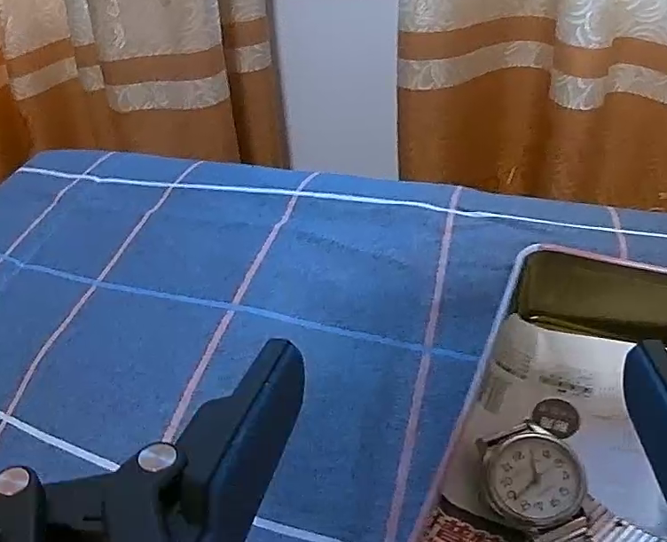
> Given the spot at pixel (170, 437) and the spot at pixel (349, 535), return the one farther from the camera.
The spot at pixel (170, 437)
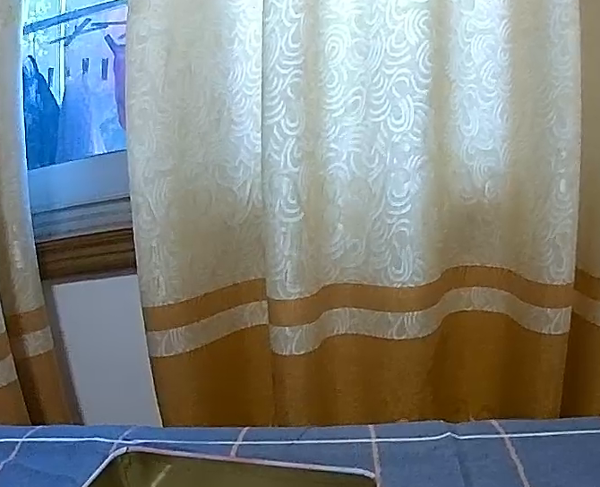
> Given the spot at pixel (441, 233) and the spot at pixel (97, 416), return the one farther from the camera.
The spot at pixel (97, 416)
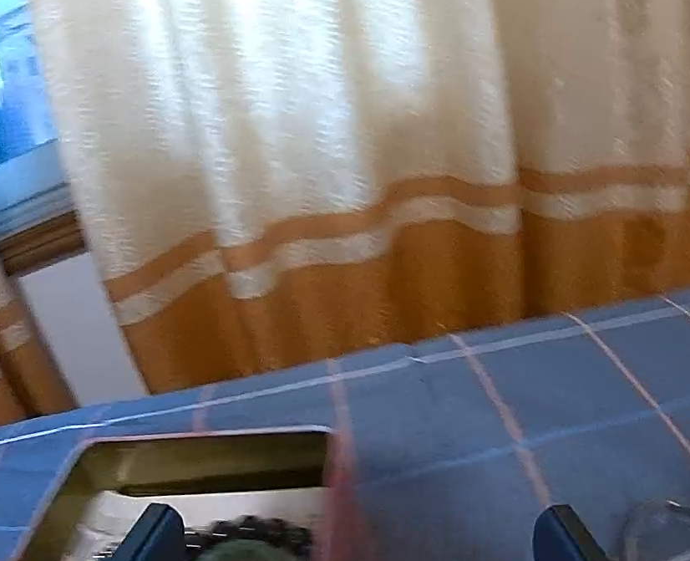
> Given the spot at pixel (446, 404) and the spot at pixel (281, 471), return the one farther from the camera.
The spot at pixel (446, 404)
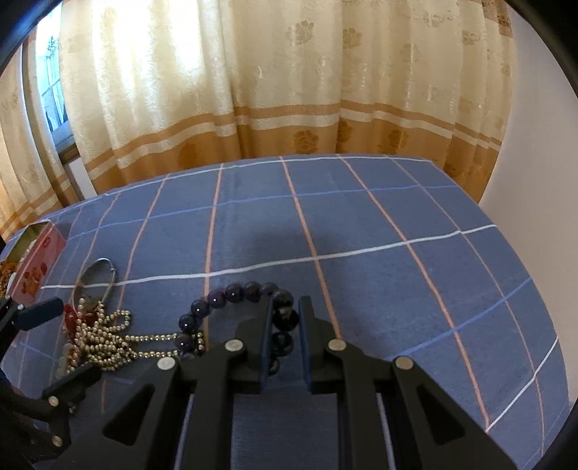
> Given the spot at pixel (250, 250) and the spot at pixel (325, 206), return the one farther from the camera.
The spot at pixel (325, 206)
